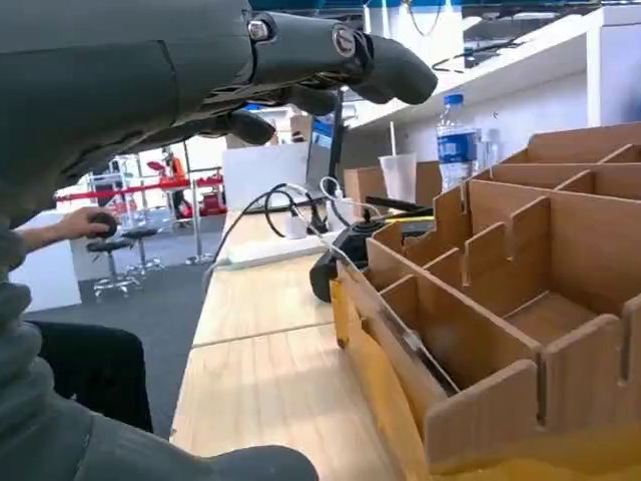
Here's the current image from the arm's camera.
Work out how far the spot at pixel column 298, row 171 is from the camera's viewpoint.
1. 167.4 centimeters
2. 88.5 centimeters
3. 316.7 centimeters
1. 167.4 centimeters
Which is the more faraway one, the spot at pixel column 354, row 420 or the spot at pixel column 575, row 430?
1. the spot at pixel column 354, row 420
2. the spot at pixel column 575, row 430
1. the spot at pixel column 354, row 420
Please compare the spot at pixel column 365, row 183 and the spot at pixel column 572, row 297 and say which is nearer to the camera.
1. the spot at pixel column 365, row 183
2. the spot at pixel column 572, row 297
2. the spot at pixel column 572, row 297
